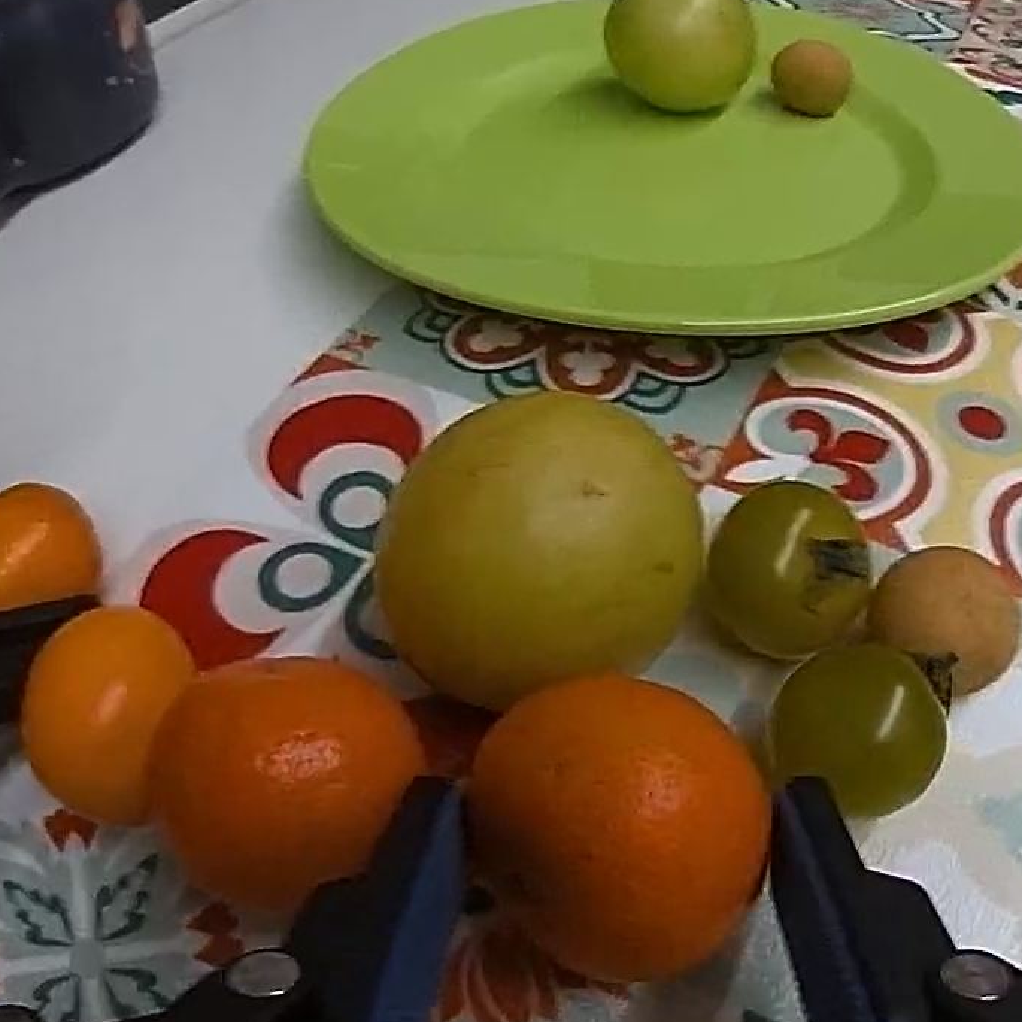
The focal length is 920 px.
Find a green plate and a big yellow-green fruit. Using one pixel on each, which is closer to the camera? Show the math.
Green plate: pixel (487, 200), depth ~ 24.2 cm
Big yellow-green fruit: pixel (542, 551), depth ~ 12.1 cm
Comparison: 12.1 < 24.2
Closer to the camera: big yellow-green fruit
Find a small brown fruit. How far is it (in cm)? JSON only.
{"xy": [810, 76], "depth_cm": 26.6}
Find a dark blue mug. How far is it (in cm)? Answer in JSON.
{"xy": [39, 73], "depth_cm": 24.6}
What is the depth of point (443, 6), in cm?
37.5
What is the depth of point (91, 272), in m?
0.24
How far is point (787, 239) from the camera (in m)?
0.23
